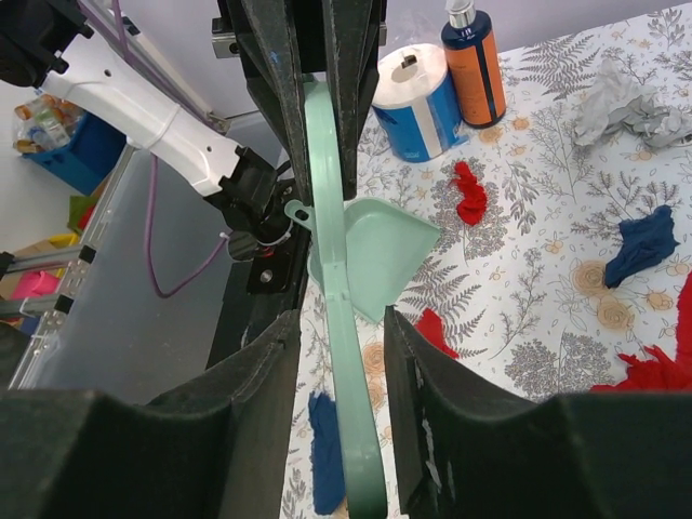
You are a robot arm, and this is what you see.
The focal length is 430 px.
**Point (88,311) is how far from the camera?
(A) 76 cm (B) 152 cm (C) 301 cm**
(A) 76 cm

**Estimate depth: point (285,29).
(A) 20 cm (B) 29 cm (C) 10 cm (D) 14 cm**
(D) 14 cm

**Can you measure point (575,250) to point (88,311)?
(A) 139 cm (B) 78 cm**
(B) 78 cm

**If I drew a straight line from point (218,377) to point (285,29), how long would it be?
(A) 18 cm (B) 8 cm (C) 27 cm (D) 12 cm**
(D) 12 cm

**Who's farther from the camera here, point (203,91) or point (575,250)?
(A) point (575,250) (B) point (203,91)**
(B) point (203,91)

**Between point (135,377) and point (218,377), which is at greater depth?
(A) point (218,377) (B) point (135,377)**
(B) point (135,377)

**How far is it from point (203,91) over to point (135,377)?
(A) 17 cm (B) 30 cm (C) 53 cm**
(C) 53 cm

